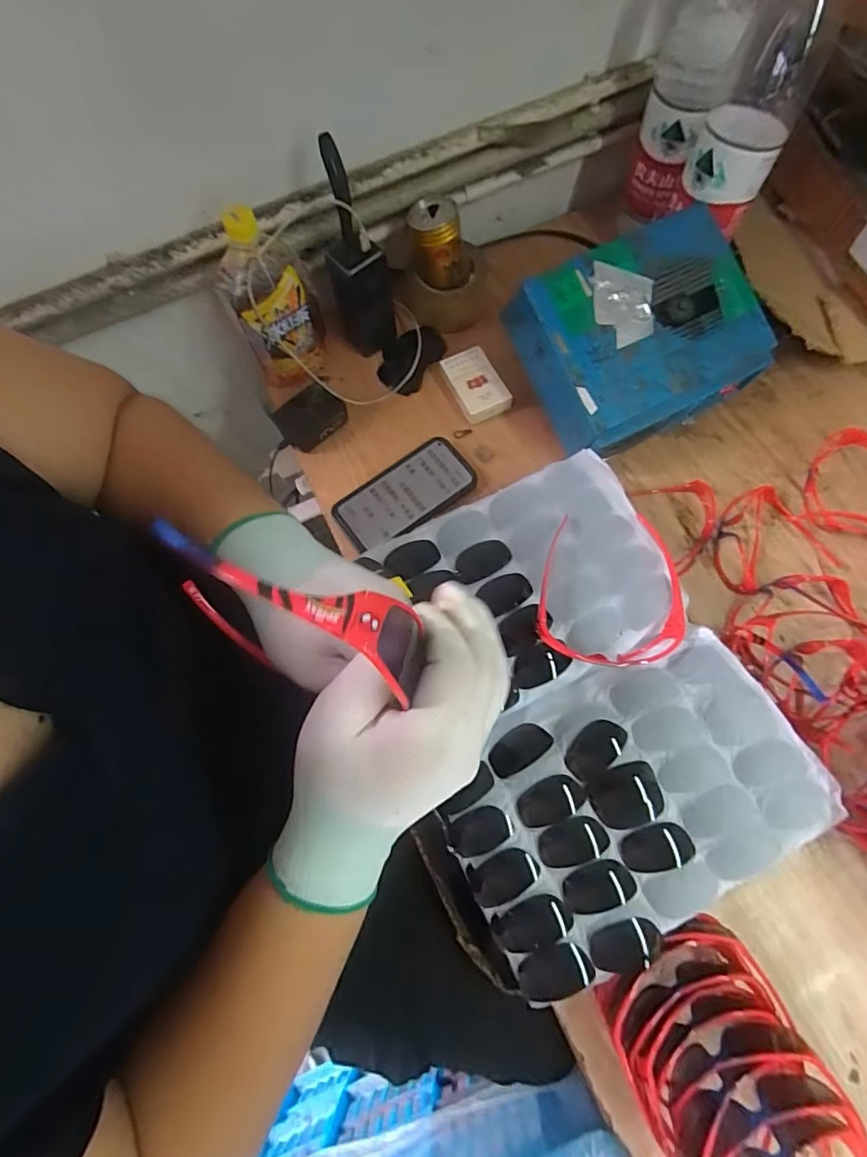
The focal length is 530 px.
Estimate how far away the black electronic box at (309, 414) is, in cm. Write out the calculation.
Edges: (284, 442), (340, 398)
True span across the line of sight ≈ 8.8 cm
Apparent span = √((340 - 284)² + (442 - 398)²) = 71 px
Distance = focal length × true span / apparent span = 530 × 8.8 / 71 = 65.7 cm
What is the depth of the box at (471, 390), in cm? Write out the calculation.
Edges: (459, 352), (495, 416)
True span across the line of sight ≈ 9.2 cm
Apparent span = √((495 - 459)² + (416 - 352)²) = 73 px
Distance = focal length × true span / apparent span = 530 × 9.2 / 73 = 66.8 cm
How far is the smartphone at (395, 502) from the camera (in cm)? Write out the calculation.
Edges: (346, 537), (464, 457)
True span across the line of sight ≈ 16.5 cm
Apparent span = √((464 - 346)² + (537 - 457)²) = 143 px
Distance = focal length × true span / apparent span = 530 × 16.5 / 143 = 61.2 cm
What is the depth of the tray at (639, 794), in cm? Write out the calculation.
Edges: (482, 916), (773, 701)
True span across the line of sight ≈ 30.0 cm
Apparent span = √((773 - 482)² + (916 - 701)²) = 362 px
Distance = focal length × true span / apparent span = 530 × 30.0 / 362 = 43.9 cm
